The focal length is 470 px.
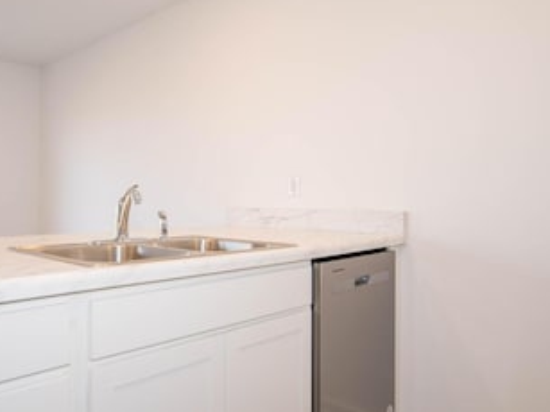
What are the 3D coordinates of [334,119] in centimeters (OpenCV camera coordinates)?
(26, -44, 243)

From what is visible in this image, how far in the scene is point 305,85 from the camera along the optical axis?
254 cm

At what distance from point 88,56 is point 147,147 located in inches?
51.0

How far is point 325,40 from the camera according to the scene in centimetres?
247

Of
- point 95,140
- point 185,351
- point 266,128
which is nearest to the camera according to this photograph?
point 185,351

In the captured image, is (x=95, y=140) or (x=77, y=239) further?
(x=95, y=140)

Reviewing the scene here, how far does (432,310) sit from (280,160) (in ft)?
3.51

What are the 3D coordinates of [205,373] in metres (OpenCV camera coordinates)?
(-0.21, 0.47, 1.29)

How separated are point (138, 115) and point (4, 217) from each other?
6.85ft

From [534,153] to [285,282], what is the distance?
3.51 feet

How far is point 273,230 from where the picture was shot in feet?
8.21

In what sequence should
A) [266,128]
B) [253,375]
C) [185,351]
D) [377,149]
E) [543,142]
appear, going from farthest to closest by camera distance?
[266,128] → [377,149] → [543,142] → [253,375] → [185,351]

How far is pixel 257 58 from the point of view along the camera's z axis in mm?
2759

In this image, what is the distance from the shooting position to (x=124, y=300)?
1075 millimetres

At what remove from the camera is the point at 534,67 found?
1.94 meters

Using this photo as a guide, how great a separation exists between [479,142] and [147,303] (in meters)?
1.52

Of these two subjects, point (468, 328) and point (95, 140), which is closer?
point (468, 328)

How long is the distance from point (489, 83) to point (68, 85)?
3.66 meters

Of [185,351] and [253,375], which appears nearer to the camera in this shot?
[185,351]

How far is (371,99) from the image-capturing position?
2.31 meters

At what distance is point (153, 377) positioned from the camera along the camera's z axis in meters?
1.14

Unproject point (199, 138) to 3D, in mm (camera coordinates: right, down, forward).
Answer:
(-538, -455, 3103)

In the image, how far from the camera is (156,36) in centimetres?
338
